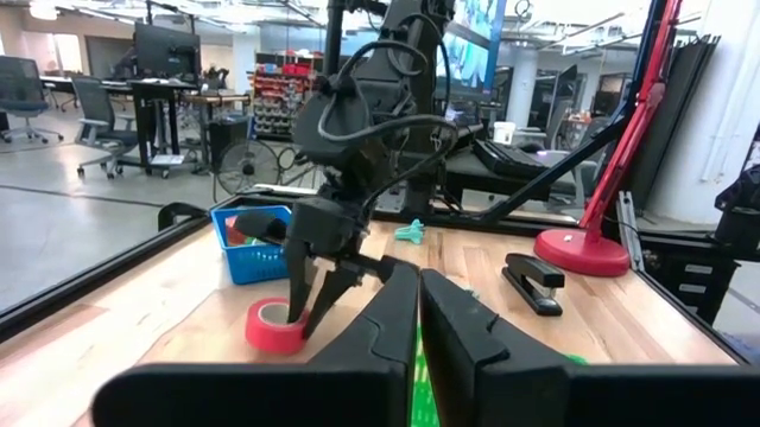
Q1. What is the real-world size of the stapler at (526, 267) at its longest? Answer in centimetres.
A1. 8.7 centimetres

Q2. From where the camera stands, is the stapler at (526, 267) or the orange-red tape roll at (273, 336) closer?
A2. the orange-red tape roll

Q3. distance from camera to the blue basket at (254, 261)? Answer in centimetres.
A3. 44.9 centimetres

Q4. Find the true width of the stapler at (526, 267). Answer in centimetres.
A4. 5.4 centimetres

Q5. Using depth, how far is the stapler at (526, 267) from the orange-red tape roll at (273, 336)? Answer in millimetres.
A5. 317 millimetres

